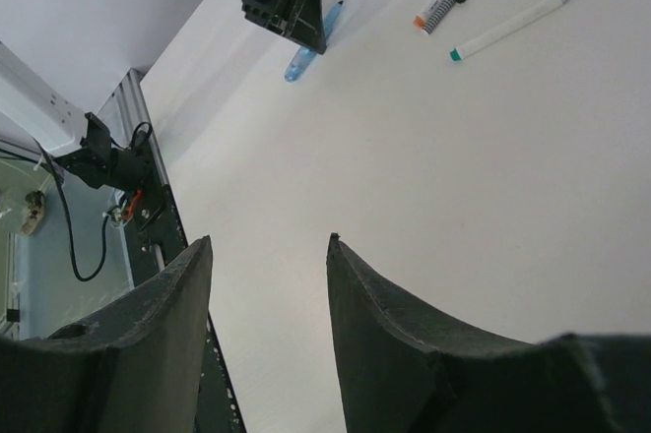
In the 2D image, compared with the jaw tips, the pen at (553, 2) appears higher.
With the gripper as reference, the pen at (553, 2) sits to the right.
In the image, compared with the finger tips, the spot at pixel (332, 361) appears lower.
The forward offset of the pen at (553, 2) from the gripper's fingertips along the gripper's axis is 26.8 cm.
